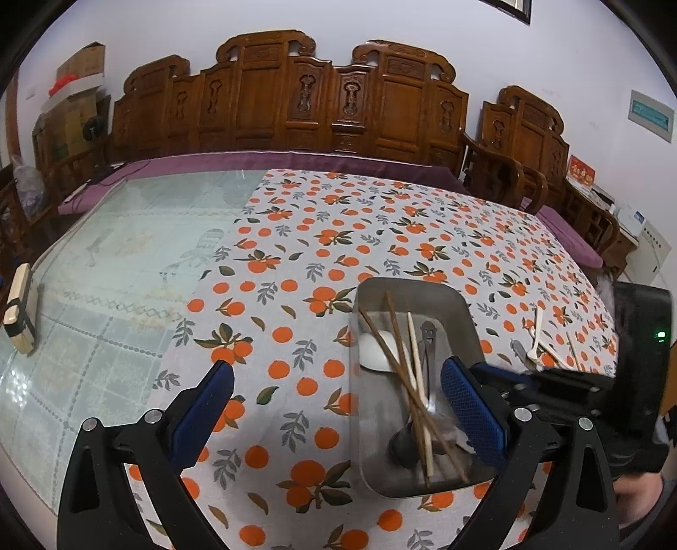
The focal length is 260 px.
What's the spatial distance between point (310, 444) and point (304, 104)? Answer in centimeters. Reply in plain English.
About 132.3cm.

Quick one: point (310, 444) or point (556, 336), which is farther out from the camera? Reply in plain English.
That's point (556, 336).

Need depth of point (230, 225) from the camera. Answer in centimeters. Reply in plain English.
About 41.8cm.

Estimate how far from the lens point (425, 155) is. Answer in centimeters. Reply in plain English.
It's roughly 113.0cm from the lens.

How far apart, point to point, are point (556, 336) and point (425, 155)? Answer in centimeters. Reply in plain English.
111.6cm or so.

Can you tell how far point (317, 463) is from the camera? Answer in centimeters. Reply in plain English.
About 18.2cm from the camera.

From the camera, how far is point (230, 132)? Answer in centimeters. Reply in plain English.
I'd estimate 107.5cm.

